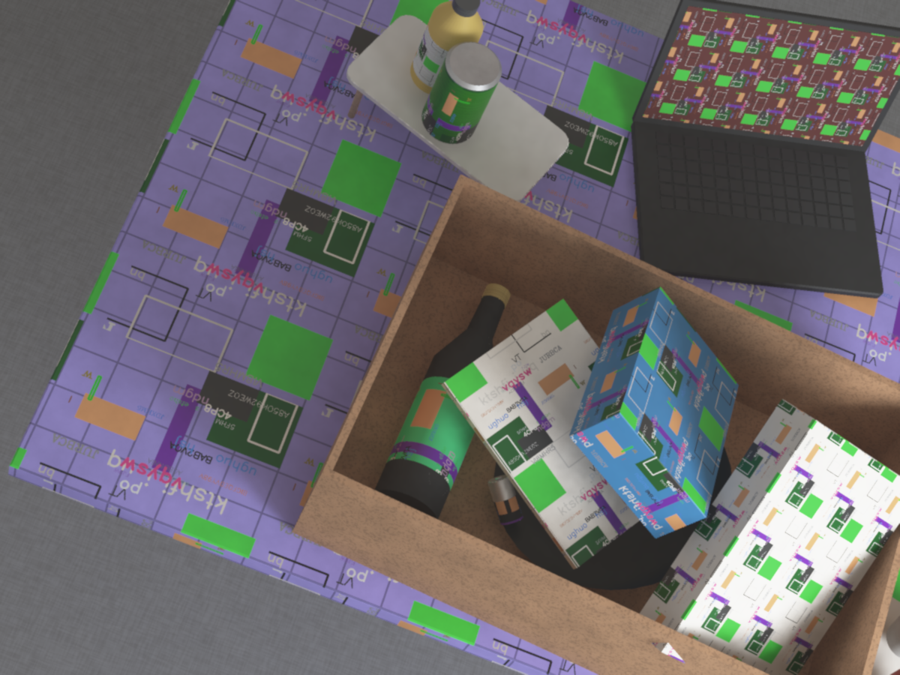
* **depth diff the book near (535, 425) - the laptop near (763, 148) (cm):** -39
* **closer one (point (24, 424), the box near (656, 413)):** box near (656, 413)
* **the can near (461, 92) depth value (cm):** 207
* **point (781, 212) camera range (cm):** 233
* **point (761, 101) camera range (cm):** 233
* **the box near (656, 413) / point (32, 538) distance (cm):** 128
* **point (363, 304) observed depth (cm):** 214
